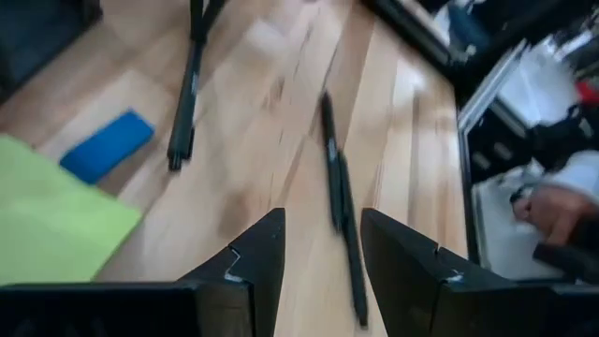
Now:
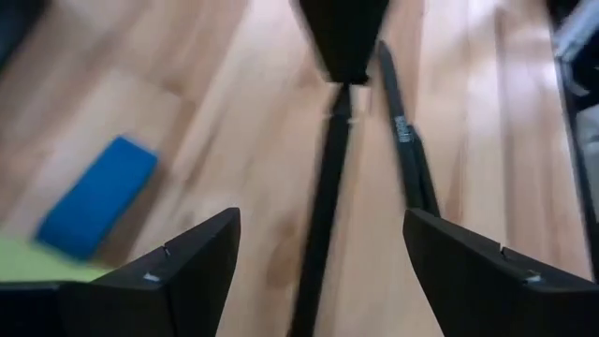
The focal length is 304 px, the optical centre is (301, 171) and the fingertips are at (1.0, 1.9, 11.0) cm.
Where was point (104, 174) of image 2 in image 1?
[115, 133]
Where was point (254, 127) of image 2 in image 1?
[225, 127]
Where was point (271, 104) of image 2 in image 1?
[240, 115]
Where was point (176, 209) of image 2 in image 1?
[161, 166]
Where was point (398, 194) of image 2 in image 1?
[324, 192]
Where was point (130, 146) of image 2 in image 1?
[136, 120]
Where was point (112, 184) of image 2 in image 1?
[120, 140]
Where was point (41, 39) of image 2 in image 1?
[87, 42]
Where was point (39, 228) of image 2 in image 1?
[62, 158]
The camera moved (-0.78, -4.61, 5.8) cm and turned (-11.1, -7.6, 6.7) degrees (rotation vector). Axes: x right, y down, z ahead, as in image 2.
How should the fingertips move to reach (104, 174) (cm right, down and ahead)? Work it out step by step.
Match in image 1: (115, 133)
Lens distortion: small
Without the rotation = (115, 133) rotated by (11.1, 7.6, -6.7) degrees = (155, 95)
Disparity in y = 95 − 174 = -79 px
Pixels from centre = 95 − 171 = -76 px
Depth = (focal length × move down − pixels from centre × move ahead) / disparity = (304 × (-4.61) − (-76) × 5.8) / (-79) = (-1401.44 − (-440.8)) / (-79) = -960.64 / (-79) = 12.2 cm
Right of the camera = (x − centre x) × depth / focal length = (104 − 301) × 12.2 / 304 = -7.9 cm
Down from the camera = (y − centre y) × depth / focal length = (174 − 171) × 12.2 / 304 = 0.1 cm
From the fingertips = (right, down, depth) − fingertips = (-7.9, 0.1, 12.2) − (1.0, 1.9, 11.0) = (-8.9, -1.8, 1.2) cm
Between the fingers? no
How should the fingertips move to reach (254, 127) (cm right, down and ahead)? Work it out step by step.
Match in image 1: (225, 127)
Lens distortion: small
Without the rotation = (225, 127) rotated by (11.1, 7.6, -6.7) degrees = (256, 74)
Disparity in y = 74 − 127 = -53 px
Pixels from centre = 74 − 171 = -97 px
Depth = (focal length × move down − pixels from centre × move ahead) / disparity = (304 × (-4.61) − (-97) × 5.8) / (-53) = (-1401.44 − (-562.6)) / (-53) = -838.84 / (-53) = 15.8 cm
Right of the camera = (x − centre x) × depth / focal length = (254 − 301) × 15.8 / 304 = -2.4 cm
Down from the camera = (y − centre y) × depth / focal length = (127 − 171) × 15.8 / 304 = -2.3 cm
From the fingertips = (right, down, depth) − fingertips = (-2.4, -2.3, 15.8) − (1.0, 1.9, 11.0) = (-3.4, -4.2, 4.8) cm
Between the fingers? no
